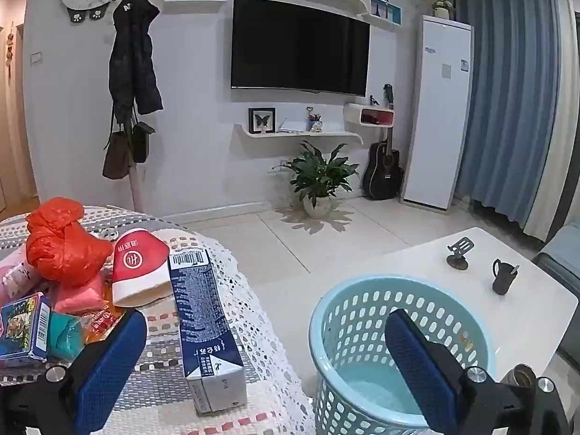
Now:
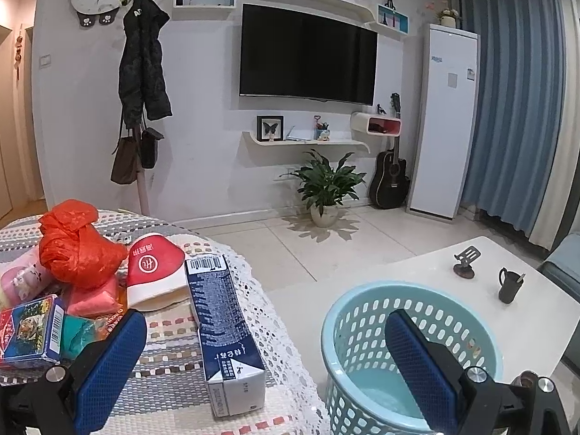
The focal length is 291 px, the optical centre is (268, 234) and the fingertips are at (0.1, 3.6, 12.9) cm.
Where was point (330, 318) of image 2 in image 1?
[318, 311]
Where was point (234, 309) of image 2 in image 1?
[215, 304]
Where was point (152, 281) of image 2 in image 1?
[136, 277]
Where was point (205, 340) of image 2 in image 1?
[185, 336]
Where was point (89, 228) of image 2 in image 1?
[75, 225]
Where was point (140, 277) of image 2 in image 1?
[125, 273]
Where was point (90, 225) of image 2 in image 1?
[76, 222]
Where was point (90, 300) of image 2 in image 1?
[76, 297]
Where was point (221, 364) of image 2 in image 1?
[200, 360]
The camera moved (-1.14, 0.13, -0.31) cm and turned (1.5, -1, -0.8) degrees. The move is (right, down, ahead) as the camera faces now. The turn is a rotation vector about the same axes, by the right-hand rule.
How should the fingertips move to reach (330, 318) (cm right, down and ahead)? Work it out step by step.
Same point in image 1: (318, 311)
Lens distortion: small
Corrected for the turn = (318, 311) rotated by (-1.5, 1, 0.8) degrees = (322, 320)
Parallax in x = 322 - 330 = -8 px, too small to triangulate
Estimated depth: about 37.2 cm
Right of the camera: about 8.2 cm
Down from the camera: about 11.3 cm
From the fingertips = (right, down, depth) - fingertips = (8.2, 11.3, 37.2) - (0.1, 3.6, 12.9) = (8.1, 7.7, 24.3) cm
Between the fingers? no
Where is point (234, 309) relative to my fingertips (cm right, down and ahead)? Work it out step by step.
Same point in image 1: (215, 304)
Lens distortion: too large to triangulate
Estimated depth: about 21.1 cm
Right of the camera = (x - centre x) * depth / focal length = (234 - 268) * 21.1 / 291 = -2.5 cm
Down from the camera = (y - centre y) * depth / focal length = (309 - 234) * 21.1 / 291 = 5.4 cm
From the fingertips = (right, down, depth) - fingertips = (-2.5, 5.4, 21.1) - (0.1, 3.6, 12.9) = (-2.6, 1.8, 8.2) cm
Between the fingers? no
